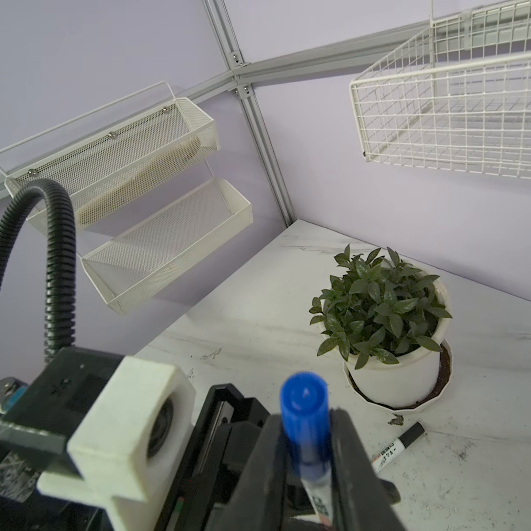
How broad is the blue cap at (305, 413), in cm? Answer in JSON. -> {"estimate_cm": 1.2}
